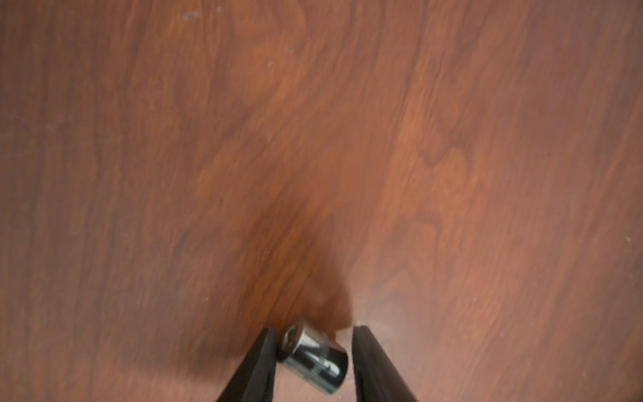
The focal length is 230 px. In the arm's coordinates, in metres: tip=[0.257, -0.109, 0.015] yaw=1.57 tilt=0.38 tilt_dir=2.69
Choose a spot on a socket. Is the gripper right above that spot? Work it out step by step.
Socket: at (315, 358)
Going straight down, the gripper lands at: (317, 332)
Gap right in the picture ≈ -0.003 m
Gap up in the picture ≈ -0.001 m
Picture right, in the arm's axes = (cos(yaw), sin(yaw)) = (cos(1.57), sin(1.57)) = (0.001, 1.000)
Picture up, in the arm's axes = (-sin(yaw), cos(yaw)) = (-1.000, 0.001)
Move = gap right × picture right + gap up × picture up = -0.003 × (0.001, 1.000) + (-0.001) × (-1.000, 0.001) = (0.001, -0.003) m
Goal = tip + move = (0.257, -0.109) + (0.001, -0.003) = (0.258, -0.112) m
Distance to move = √(0.001² + (-0.003)²) = 0.003 m
Lined up (within 0.02 m)? 0.003 < 0.02, so yes
